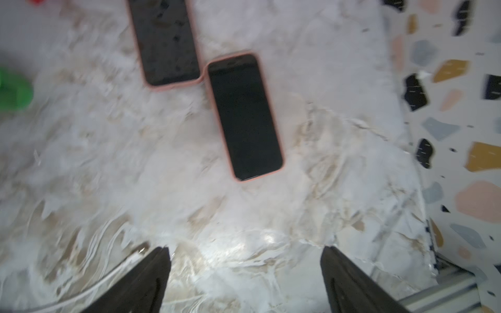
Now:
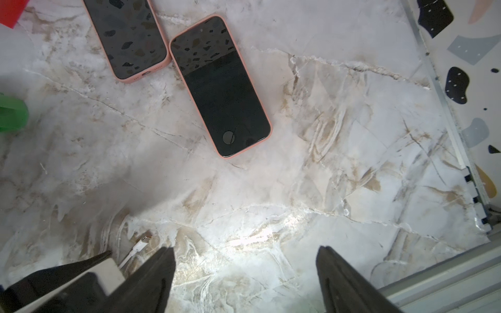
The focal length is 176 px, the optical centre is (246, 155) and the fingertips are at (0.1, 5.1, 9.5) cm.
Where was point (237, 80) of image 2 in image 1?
[260, 113]
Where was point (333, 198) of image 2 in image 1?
[325, 233]
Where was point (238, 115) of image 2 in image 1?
[257, 144]
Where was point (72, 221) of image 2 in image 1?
[59, 221]
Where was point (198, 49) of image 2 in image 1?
[230, 77]
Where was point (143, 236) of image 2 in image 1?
[140, 248]
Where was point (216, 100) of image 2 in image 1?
[239, 125]
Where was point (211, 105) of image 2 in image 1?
[234, 130]
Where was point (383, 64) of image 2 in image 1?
[378, 126]
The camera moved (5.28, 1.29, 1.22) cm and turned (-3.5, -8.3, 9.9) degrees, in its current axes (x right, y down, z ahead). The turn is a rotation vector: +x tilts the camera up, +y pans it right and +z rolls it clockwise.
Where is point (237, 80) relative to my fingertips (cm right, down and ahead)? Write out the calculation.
Same point in image 1: (260, 113)
Lens distortion: small
With the camera's turn undone = (260, 113) rotated by (3.5, 8.3, -9.9) degrees = (278, 96)
Parallax in x = 278 − 237 = 41 px
Pixels from centre = 278 − 246 = 32 px
Depth = (focal length × move right − pixels from centre × move ahead) / parallax = (176 × 5.28 − 32 × 1.22) / 41 = (929.28 − 39.04) / 41 = 890.24 / 41 = 21.7 cm
Right of the camera ≈ -1.2 cm
Down from the camera ≈ -8.6 cm
From the fingertips = (right, down, depth) − fingertips = (-1.2, -8.6, 21.7) − (0.1, 5.1, 9.5) = (-1.3, -13.7, 12.2) cm
Would closing now pinch that exact spot? no
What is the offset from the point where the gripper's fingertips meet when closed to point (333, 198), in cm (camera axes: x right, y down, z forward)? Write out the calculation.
Same point in image 1: (325, 233)
Lens distortion: small
With the camera's turn undone = (325, 233) rotated by (3.5, 8.3, -9.9) degrees = (368, 209)
Parallax in x = 368 − 333 = 35 px
Pixels from centre = 368 − 246 = 122 px
Depth = (focal length × move right − pixels from centre × move ahead) / parallax = (176 × 5.28 − 122 × 1.22) / 35 = (929.28 − 148.84) / 35 = 780.44 / 35 = 22.3 cm
Right of the camera ≈ 11.0 cm
Down from the camera ≈ 5.1 cm
From the fingertips = (right, down, depth) − fingertips = (11.0, 5.1, 22.3) − (0.1, 5.1, 9.5) = (10.9, 0.0, 12.8) cm
Would closing now pinch that exact spot? no
